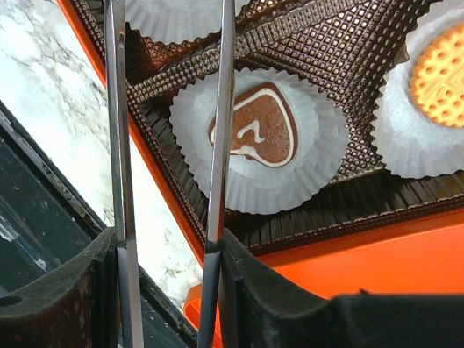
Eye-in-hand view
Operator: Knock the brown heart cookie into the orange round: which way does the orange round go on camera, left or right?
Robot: Right
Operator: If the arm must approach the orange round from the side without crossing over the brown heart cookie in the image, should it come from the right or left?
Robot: Right
